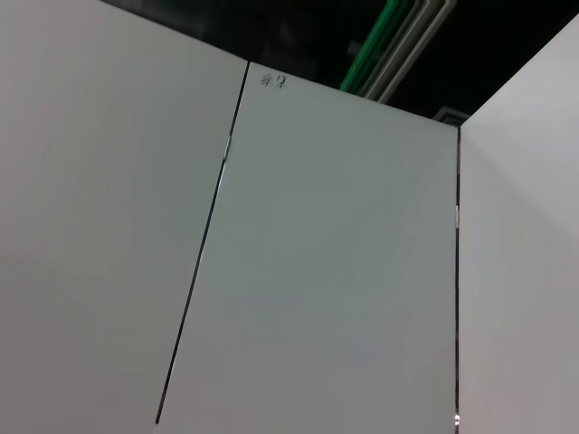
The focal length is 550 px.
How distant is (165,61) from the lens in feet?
2.828

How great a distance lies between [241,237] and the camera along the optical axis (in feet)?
2.582

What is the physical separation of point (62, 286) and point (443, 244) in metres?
0.575

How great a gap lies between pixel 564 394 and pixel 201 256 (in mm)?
476

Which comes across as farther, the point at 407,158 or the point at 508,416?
the point at 407,158

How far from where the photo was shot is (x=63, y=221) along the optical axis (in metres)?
0.714

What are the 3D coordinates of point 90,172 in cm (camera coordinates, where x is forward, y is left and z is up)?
(75.1, 28.0, 6.3)

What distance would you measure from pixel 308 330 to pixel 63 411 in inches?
12.53

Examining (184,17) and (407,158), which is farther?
(184,17)

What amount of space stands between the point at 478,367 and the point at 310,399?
0.247m

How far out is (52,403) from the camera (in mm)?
632

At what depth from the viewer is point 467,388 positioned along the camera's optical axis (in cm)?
79.2

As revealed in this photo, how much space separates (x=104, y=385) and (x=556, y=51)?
0.757 m

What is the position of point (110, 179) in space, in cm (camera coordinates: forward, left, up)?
(75.7, 25.4, 5.4)

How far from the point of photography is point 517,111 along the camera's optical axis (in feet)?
2.779

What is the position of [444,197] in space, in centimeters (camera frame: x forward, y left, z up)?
(93.9, -25.5, 3.6)

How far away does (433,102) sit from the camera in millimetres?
2684

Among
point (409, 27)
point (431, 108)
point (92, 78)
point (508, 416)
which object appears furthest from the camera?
point (431, 108)

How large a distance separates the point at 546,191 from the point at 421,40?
163.9 centimetres

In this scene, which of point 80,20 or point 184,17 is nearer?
point 80,20

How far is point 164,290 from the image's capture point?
28.39 inches

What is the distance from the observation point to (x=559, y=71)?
773mm

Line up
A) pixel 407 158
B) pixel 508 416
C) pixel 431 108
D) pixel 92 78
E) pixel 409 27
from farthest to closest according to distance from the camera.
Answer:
pixel 431 108 > pixel 409 27 > pixel 407 158 > pixel 92 78 > pixel 508 416
